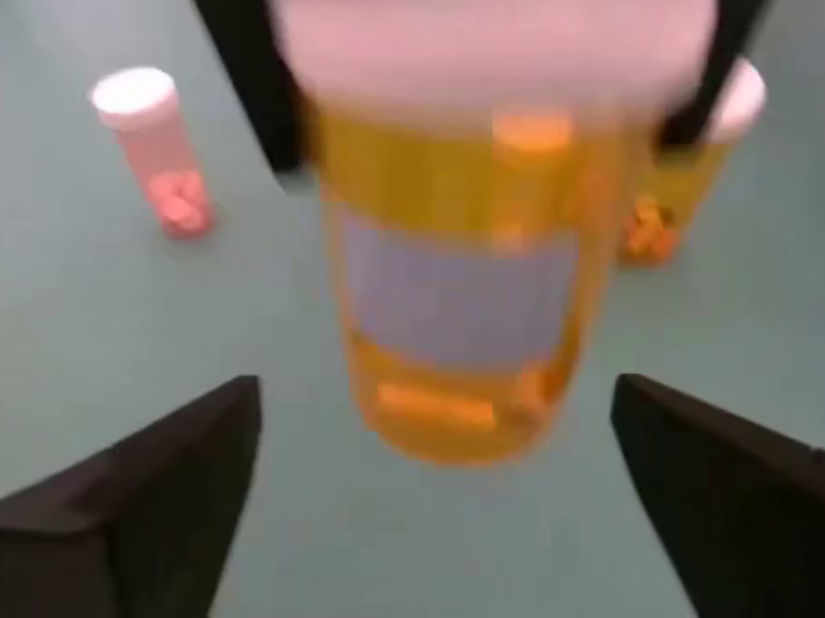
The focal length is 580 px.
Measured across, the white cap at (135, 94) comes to 0.026 meters.
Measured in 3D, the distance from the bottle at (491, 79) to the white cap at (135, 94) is 0.166 meters.
